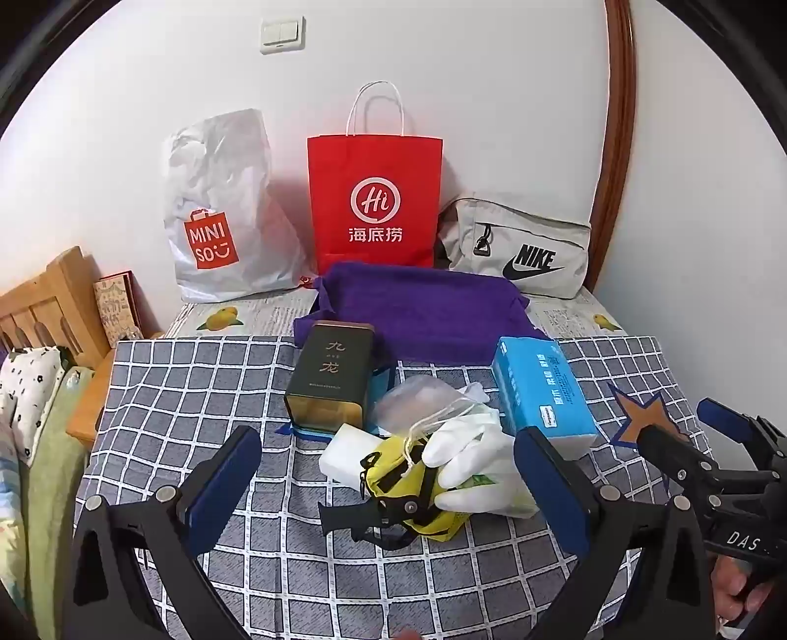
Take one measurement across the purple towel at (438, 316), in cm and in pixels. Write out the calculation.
True span: about 34.3 cm
Endpoints: (312, 307), (532, 324)
Apparent span = sqrt((532 - 312)^2 + (324 - 307)^2) = 221 px
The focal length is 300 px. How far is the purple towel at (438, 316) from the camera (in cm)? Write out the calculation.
Distance = focal length * true span / apparent span = 300 * 34.3 / 221 = 46.6 cm
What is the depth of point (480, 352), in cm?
39.4
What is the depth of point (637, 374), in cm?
39.5
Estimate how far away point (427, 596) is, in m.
0.186
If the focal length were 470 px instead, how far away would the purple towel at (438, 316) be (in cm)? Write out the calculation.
Distance = focal length * true span / apparent span = 470 * 34.3 / 221 = 72.9 cm
